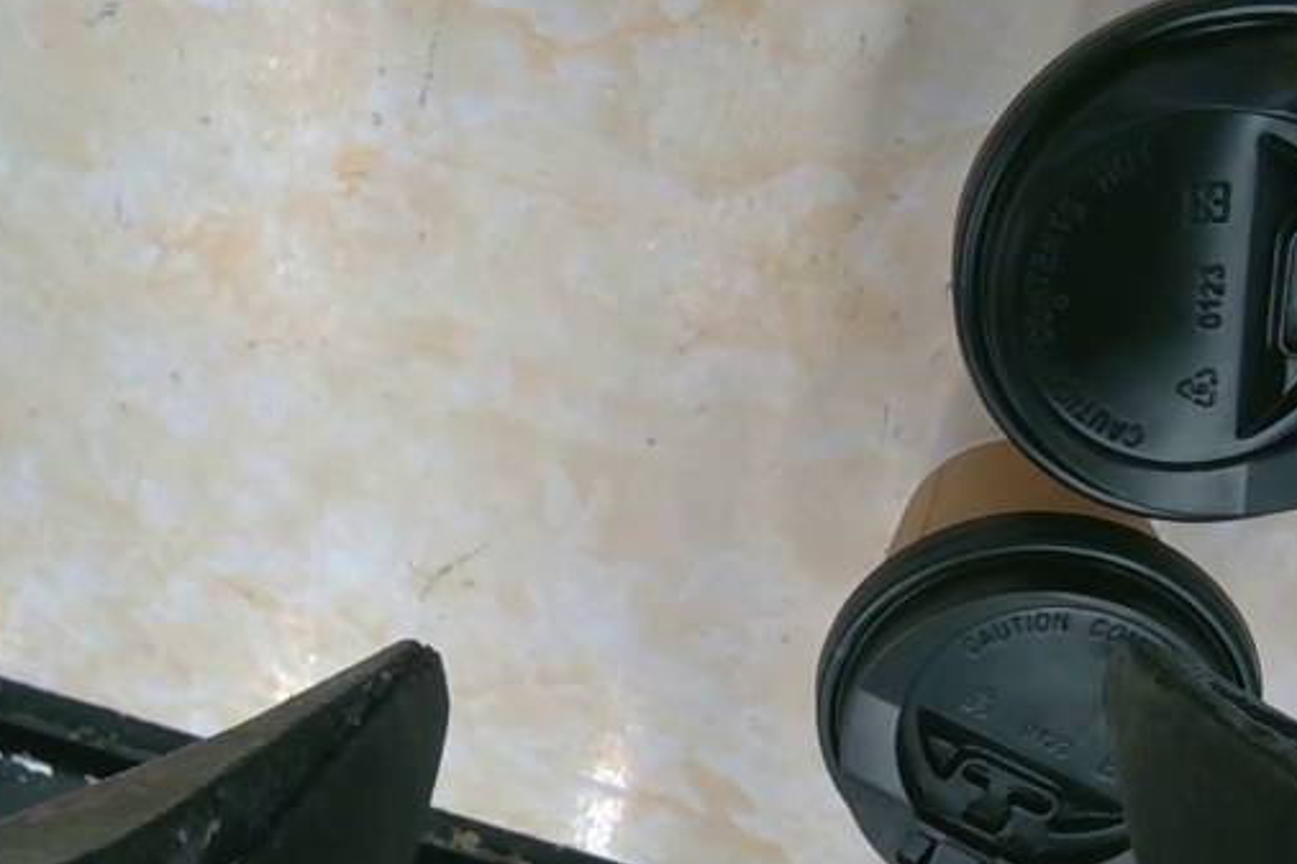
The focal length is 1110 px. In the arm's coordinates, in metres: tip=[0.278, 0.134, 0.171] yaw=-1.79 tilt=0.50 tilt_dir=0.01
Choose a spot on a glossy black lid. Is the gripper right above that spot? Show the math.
Glossy black lid: at (1236, 244)
Going straight down, the gripper lands at: (859, 364)
Error right in the image ~ 0.065 m
Error up in the image ~ 0.048 m
Image right, in the arm's axes = (cos(yaw), sin(yaw)) = (cos(-1.79), sin(-1.79)) = (-0.217, -0.976)
Image up, in the arm's axes = (-sin(yaw), cos(yaw)) = (0.976, -0.217)
Move = error right * image right + error up * image up = 0.065 * (-0.217, -0.976) + 0.048 * (0.976, -0.217) = (0.033, -0.074) m
New position = tip + move = (0.278, 0.134) + (0.033, -0.074) = (0.311, 0.060) m
Length of the move = sqrt(0.033**2 + (-0.074)**2) = 0.081 m
Lined up (within 0.02 m)? 0.081 >= 0.02, so no
